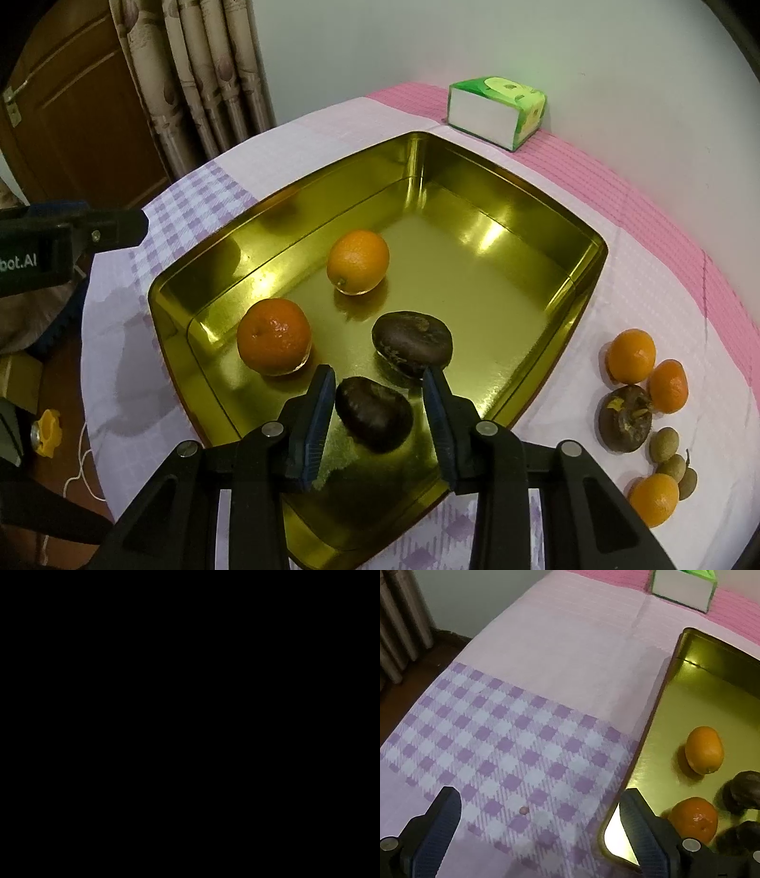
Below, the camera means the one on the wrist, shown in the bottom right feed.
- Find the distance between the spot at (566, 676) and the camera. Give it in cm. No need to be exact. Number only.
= 26
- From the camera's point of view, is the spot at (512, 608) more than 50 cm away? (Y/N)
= N
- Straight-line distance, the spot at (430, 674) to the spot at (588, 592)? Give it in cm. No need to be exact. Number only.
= 84
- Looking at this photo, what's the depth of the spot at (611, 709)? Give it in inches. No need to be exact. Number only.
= 10
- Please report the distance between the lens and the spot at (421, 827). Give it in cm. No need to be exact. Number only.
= 7
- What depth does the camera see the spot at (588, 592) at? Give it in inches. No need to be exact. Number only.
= 14
